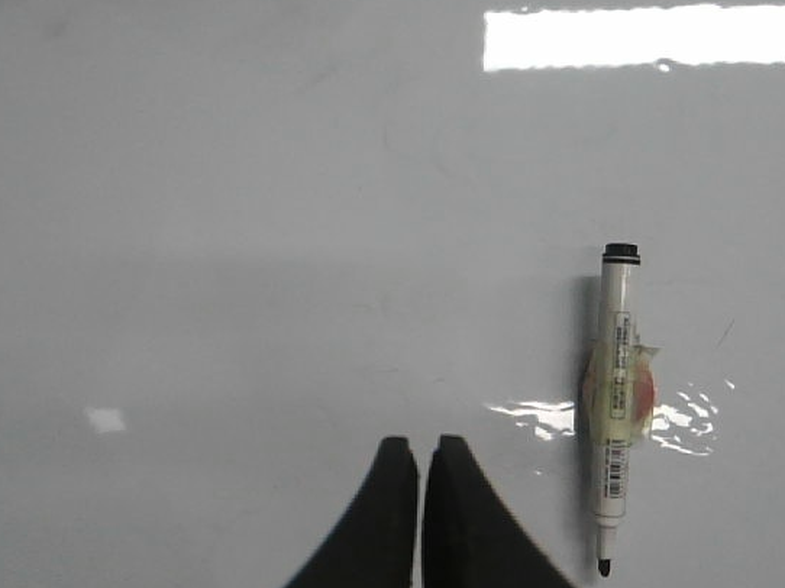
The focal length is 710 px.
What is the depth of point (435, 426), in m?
0.316
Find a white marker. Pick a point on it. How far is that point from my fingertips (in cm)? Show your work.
Where the fingertips would meet: pixel (420, 488), depth ≈ 11.6 cm
White marker: pixel (619, 393), depth ≈ 29.1 cm
Forward = object depth - fingertip depth = 29.1 - 11.6 = 17.5 cm
Right of the fingertips ≈ 8.0 cm
Down from the fingertips ≈ 1.1 cm
Straight-line distance = sqrt(forward^2 + right^2 + down^2) = sqrt(17.5^2 + 8.0^2 + 1.1^2) = 19.3 cm
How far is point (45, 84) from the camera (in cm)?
33.1
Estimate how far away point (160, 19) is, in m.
0.333
